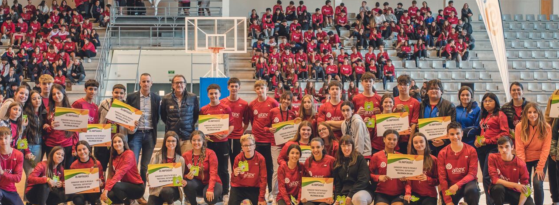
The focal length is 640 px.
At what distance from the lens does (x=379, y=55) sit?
67.3 ft

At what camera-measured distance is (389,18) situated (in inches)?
932

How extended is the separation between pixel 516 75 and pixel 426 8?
397 cm

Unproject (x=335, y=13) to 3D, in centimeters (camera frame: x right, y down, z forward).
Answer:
(202, -324, 2359)

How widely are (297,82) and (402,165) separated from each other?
41.3 feet

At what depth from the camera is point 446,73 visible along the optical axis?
21718 mm

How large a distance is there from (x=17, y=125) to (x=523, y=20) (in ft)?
74.9

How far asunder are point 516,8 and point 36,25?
19.8 meters

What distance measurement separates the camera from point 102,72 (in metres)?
19.9

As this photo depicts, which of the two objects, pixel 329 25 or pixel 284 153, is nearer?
pixel 284 153

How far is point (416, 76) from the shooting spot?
21387mm

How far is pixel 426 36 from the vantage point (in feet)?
74.3

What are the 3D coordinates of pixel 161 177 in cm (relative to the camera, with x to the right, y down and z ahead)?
(-128, 81, 682)

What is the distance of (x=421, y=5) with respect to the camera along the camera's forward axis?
1080 inches

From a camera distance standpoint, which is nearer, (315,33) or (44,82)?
(44,82)

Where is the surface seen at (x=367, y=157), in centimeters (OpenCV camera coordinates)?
(101, 63, 736)

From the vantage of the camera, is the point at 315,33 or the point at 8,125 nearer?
the point at 8,125

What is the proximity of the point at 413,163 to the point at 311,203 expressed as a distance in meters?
1.15

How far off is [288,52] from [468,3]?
1127 cm

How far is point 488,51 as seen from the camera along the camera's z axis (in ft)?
77.1

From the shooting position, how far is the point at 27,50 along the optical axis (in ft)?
65.5
